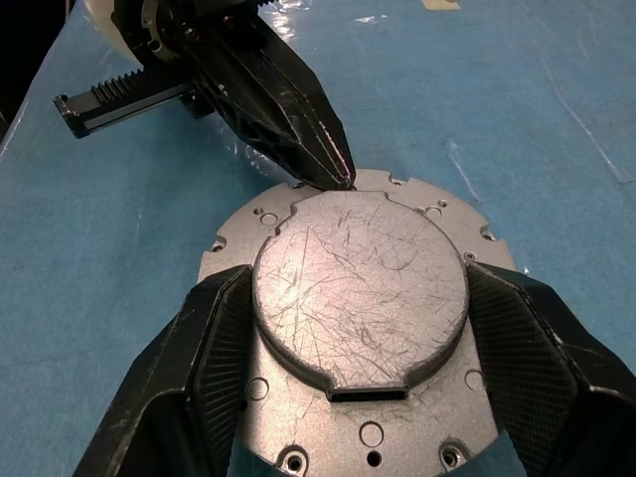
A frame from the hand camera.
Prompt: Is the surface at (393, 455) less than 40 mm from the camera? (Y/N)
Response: N

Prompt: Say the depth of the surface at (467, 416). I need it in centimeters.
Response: 8 cm

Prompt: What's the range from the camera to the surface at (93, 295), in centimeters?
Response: 15 cm

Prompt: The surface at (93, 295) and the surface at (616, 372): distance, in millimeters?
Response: 161 mm

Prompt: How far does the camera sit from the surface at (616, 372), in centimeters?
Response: 6 cm

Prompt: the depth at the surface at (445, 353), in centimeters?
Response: 8 cm

